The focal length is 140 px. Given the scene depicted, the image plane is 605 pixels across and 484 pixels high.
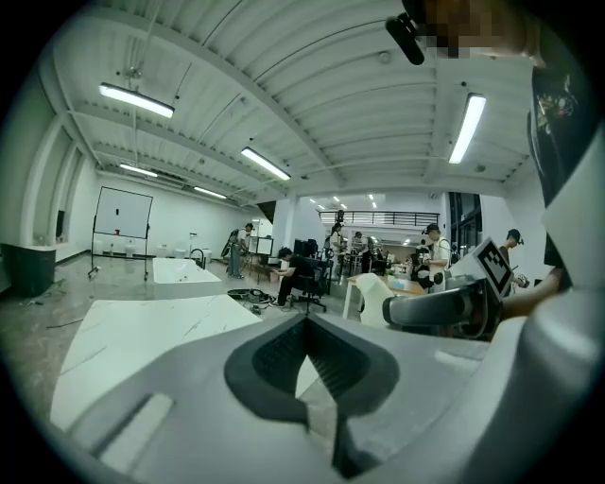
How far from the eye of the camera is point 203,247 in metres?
4.961

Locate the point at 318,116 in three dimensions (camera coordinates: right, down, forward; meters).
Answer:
(0.203, -1.771, 1.627)

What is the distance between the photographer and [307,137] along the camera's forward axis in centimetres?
201.9

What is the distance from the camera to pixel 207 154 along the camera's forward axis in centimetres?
245.2

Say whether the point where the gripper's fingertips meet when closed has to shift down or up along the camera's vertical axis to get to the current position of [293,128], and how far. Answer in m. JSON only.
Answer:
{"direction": "up", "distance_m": 1.696}

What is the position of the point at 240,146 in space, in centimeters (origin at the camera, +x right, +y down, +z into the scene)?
(-127.9, -194.3, 243.0)

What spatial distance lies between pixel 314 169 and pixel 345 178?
980 mm

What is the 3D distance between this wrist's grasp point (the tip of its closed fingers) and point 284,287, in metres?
2.450

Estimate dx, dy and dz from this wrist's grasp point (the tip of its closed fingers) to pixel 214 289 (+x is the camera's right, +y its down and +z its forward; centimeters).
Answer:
(-110.9, 53.9, 142.5)

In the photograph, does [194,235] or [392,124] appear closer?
[392,124]

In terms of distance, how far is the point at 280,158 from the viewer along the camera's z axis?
2.828 meters

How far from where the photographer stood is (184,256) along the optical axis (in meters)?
4.437

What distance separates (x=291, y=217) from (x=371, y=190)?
2.358m

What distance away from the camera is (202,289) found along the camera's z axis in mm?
1417

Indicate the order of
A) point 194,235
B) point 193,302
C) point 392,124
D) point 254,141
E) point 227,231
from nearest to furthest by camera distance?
1. point 193,302
2. point 392,124
3. point 254,141
4. point 194,235
5. point 227,231

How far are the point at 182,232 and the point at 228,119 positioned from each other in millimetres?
4394

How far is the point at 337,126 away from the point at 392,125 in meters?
0.796

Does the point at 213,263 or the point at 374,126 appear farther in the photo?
the point at 213,263

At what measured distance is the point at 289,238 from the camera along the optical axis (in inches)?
166.26

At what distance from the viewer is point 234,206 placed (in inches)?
221.36

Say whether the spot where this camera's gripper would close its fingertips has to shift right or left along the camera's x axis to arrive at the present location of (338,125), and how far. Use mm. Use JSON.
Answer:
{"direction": "right", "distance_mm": 512}

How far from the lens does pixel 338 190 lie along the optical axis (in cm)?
349.5

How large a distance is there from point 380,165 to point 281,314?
3.398 metres

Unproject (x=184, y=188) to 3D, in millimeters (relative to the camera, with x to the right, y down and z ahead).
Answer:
(-4203, -1882, 4002)

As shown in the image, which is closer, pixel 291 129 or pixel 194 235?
pixel 291 129

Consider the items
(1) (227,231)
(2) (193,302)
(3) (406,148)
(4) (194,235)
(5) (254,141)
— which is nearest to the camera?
(2) (193,302)

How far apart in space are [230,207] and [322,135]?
15.690 feet
